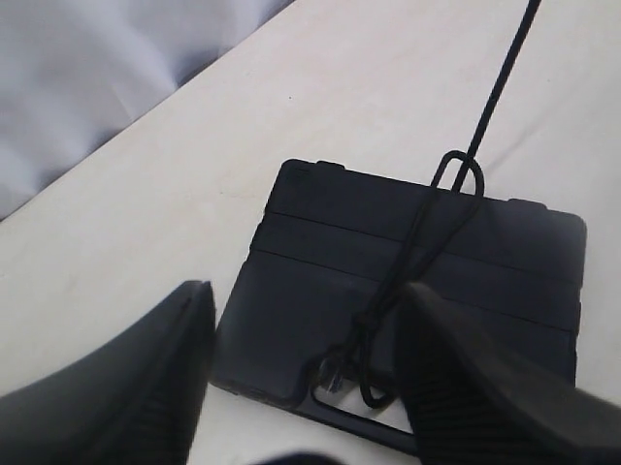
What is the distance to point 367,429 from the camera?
1.213 feet

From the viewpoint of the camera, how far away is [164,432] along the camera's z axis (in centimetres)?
9.0

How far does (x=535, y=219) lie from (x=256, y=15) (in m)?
0.43

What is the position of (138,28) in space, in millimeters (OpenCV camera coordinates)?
(-182, -194, 514)

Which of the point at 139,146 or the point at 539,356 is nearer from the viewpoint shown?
the point at 539,356

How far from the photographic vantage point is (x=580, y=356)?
405 millimetres

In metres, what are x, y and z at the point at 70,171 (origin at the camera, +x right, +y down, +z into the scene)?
(-0.277, -0.045, 0.559)

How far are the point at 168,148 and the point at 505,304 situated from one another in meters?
0.39

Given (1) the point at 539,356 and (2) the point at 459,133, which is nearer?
(1) the point at 539,356

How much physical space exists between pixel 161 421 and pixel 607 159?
0.52 m

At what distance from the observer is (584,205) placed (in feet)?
1.52

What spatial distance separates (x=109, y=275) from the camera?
492 millimetres

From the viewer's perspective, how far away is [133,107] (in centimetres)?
56.8

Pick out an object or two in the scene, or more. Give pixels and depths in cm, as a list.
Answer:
- case [320,293]: 39.5 cm

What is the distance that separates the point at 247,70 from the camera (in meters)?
0.60

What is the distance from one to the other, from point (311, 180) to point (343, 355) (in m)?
0.16

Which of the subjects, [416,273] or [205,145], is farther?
[205,145]

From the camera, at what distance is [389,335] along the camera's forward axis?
36.8 centimetres
